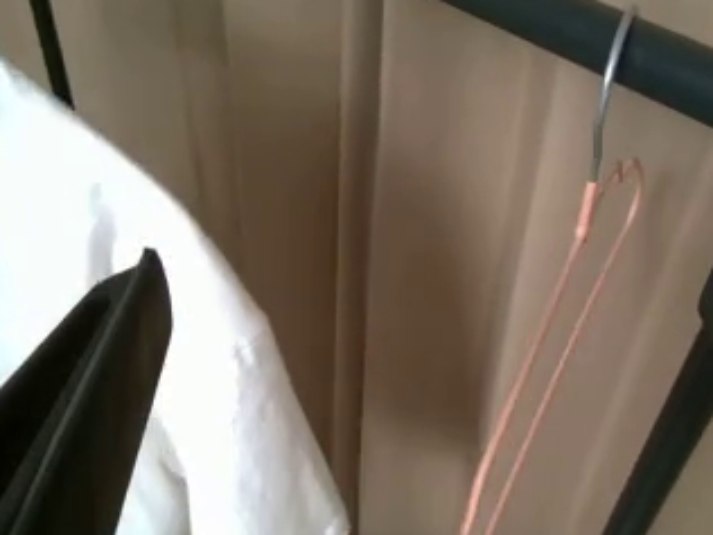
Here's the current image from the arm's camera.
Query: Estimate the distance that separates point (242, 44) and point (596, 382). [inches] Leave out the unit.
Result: 19.2
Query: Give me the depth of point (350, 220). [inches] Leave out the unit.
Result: 30.2
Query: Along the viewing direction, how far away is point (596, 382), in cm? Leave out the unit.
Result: 66.2
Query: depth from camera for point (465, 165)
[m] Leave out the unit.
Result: 0.636
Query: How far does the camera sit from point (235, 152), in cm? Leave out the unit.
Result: 88.2
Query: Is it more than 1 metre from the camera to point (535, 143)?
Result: No.
